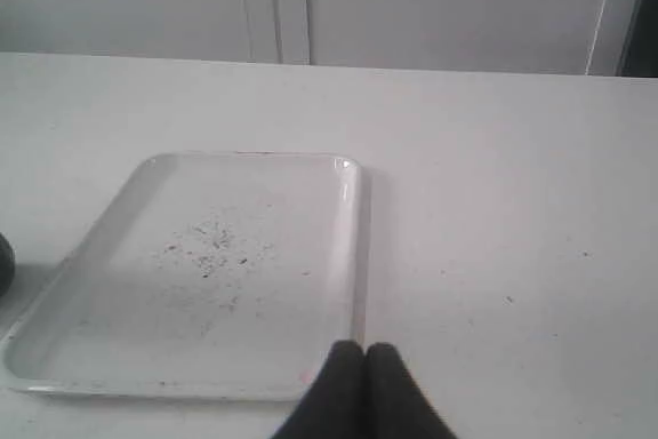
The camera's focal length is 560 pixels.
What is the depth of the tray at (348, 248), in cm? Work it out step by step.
Physical size: about 20.1 cm
Edges: (58, 272), (361, 279)
Size in pixels = sqrt((361 - 58)^2 + (279 - 272)^2) = 303 px
Depth = focal length * physical size / size in pixels = 560 * 20.1 / 303 = 37.1 cm
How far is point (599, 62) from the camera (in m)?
1.118
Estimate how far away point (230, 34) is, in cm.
117.8
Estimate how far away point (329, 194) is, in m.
0.467
